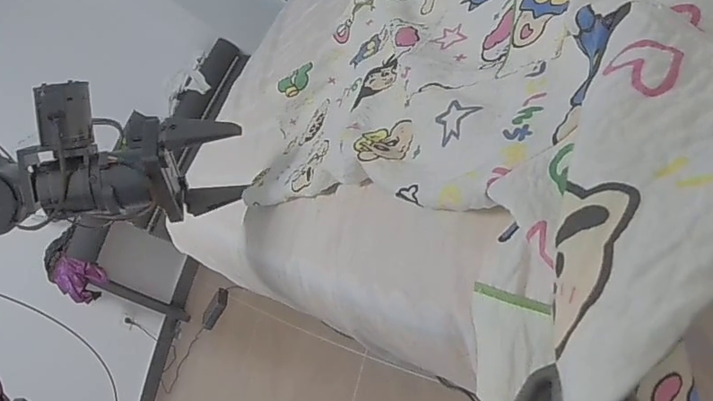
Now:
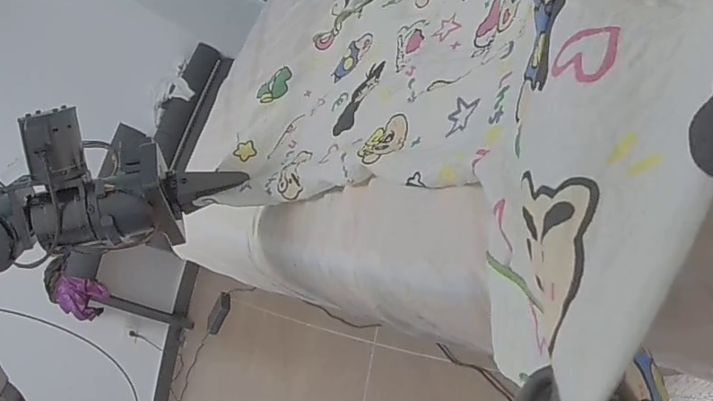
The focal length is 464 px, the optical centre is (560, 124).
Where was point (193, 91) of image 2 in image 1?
[209, 84]
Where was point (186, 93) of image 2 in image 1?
[202, 87]
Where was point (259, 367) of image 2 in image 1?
[249, 366]
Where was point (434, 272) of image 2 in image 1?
[410, 304]
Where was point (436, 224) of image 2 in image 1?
[416, 253]
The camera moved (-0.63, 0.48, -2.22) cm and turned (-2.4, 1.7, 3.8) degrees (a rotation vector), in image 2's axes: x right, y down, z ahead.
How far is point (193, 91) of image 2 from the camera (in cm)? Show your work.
In image 1: (209, 84)
Lens distortion: too large to triangulate
Depth ≈ 223.5 cm
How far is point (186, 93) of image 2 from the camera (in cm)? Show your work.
In image 1: (202, 87)
Lens distortion: too large to triangulate
Depth ≈ 220.3 cm
